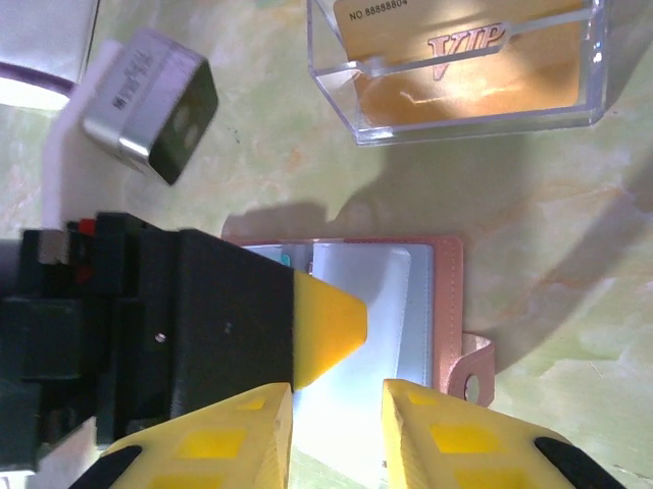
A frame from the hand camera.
Tapping the orange-yellow card at x=459, y=66 on its right side as the camera sees it: will that move the orange-yellow card at x=459, y=66 away from the sleeves at x=337, y=438?
no
If this camera image were flipped horizontally once, which side of the sleeves at x=337, y=438 would the orange-yellow card at x=459, y=66 be on: right or left?
left
